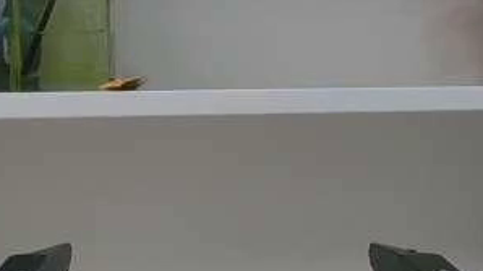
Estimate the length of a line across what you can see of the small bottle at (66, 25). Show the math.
True span ~ 8.5 cm
Endpoints: (12, 25), (109, 25)
Span in pixels = 109 - 12 = 97 px
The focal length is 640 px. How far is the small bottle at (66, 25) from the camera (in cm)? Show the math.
Distance from the camera = focal length * true span / span in pixels = 640 * 8.5 / 97 = 56.1 cm
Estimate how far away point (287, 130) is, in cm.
71.6
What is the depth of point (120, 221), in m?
0.702
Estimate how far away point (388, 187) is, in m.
0.730
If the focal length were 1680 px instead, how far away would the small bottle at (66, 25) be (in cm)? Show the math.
Distance from the camera = focal length * true span / span in pixels = 1680 * 8.5 / 97 = 147.2 cm
